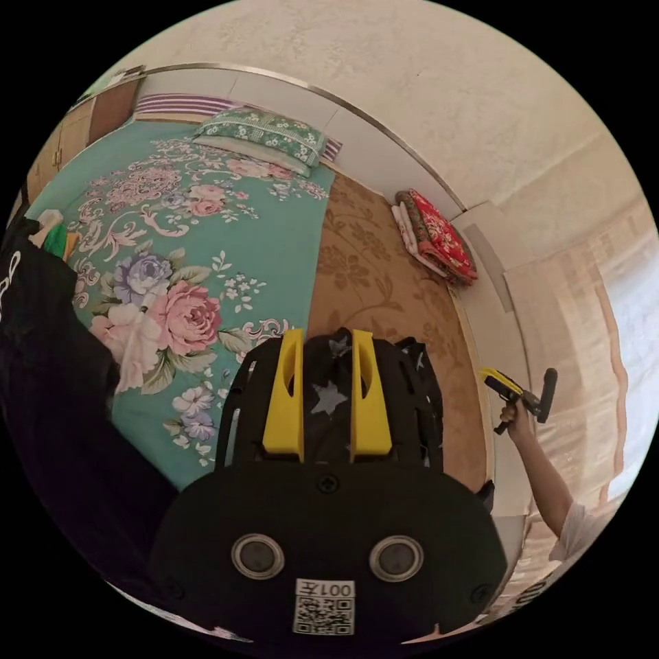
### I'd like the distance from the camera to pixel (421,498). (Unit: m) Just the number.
0.04

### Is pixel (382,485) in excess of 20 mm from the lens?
Yes

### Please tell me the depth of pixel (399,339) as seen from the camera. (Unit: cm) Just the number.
56

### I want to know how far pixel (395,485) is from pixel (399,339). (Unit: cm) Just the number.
54

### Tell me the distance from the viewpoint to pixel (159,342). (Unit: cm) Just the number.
23

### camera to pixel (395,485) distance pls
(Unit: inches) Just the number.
2

